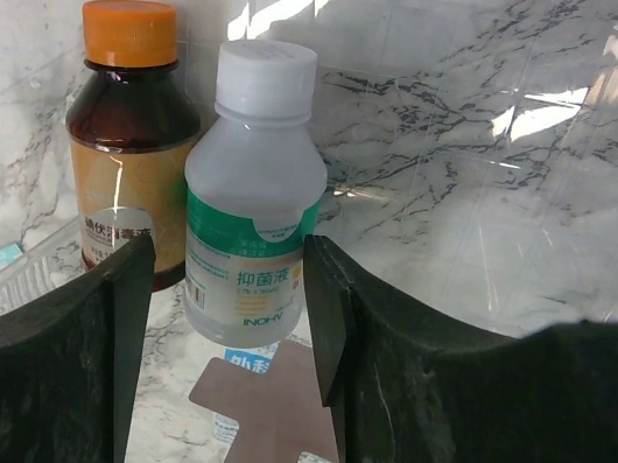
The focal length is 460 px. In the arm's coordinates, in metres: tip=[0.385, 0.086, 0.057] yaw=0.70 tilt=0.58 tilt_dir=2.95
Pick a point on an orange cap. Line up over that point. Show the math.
Orange cap: at (130, 35)
Going straight down, the gripper lands at: (228, 242)
Gap right in the image: about -0.031 m
Gap up in the image: about 0.063 m
Image right, in the arm's axes = (cos(yaw), sin(yaw)) = (cos(0.70), sin(0.70)) = (0.765, 0.644)
Image up, in the arm's axes = (-sin(yaw), cos(yaw)) = (-0.644, 0.765)
Move = gap right * image right + gap up * image up = -0.031 * (0.765, 0.644) + 0.063 * (-0.644, 0.765) = (-0.064, 0.028) m
Goal = tip + move = (0.385, 0.086) + (-0.064, 0.028) = (0.321, 0.114) m
Distance to move = sqrt((-0.064)^2 + 0.028^2) = 0.070 m
Lined up to begin with (within 0.02 m)? 0.070 >= 0.02, so no
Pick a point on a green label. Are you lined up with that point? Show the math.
Green label: at (251, 224)
Going straight down, the gripper lands at: (228, 242)
Gap right in the image: about 0.010 m
Gap up in the image: about 0.011 m
Image right, in the arm's axes = (cos(yaw), sin(yaw)) = (cos(0.70), sin(0.70)) = (0.765, 0.644)
Image up, in the arm's axes = (-sin(yaw), cos(yaw)) = (-0.644, 0.765)
Move = gap right * image right + gap up * image up = 0.010 * (0.765, 0.644) + 0.011 * (-0.644, 0.765) = (0.001, 0.015) m
Goal = tip + move = (0.385, 0.086) + (0.001, 0.015) = (0.386, 0.101) m
Distance to move = sqrt(0.001^2 + 0.015^2) = 0.015 m
Lined up (within 0.02 m)? 0.015 < 0.02, so yes
